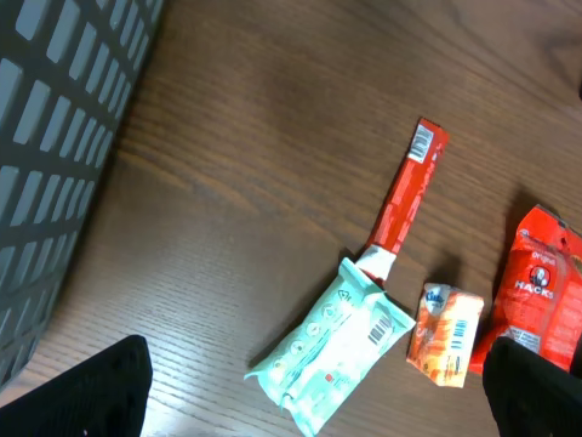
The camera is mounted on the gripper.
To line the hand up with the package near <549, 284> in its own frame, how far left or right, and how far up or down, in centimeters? 20.0 to the right, 12.4 down
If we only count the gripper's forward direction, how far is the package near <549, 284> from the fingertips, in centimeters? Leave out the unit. 20.3
